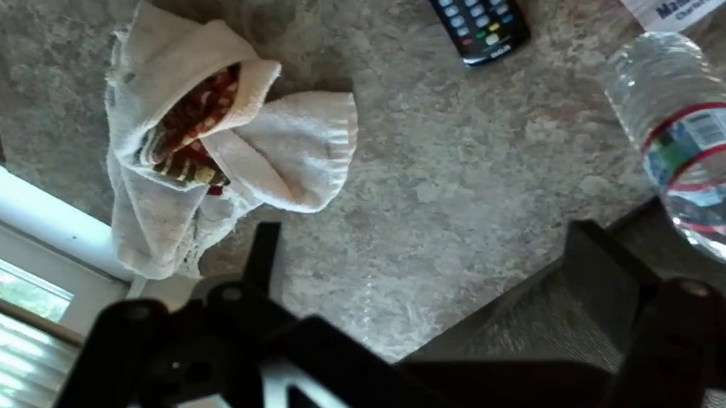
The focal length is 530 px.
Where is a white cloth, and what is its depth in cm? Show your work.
Pixel: (281, 143)
Opposite edges: (109, 130), (340, 187)
Apparent span = sqrt((340 - 109)^2 + (187 - 130)^2) = 238 px
Actual span ≈ 18.3 cm
Depth = focal length * actual span / apparent span = 530 * 18.3 / 238 = 40.8 cm
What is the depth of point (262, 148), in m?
0.43
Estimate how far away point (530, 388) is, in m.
0.09
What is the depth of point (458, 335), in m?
0.57
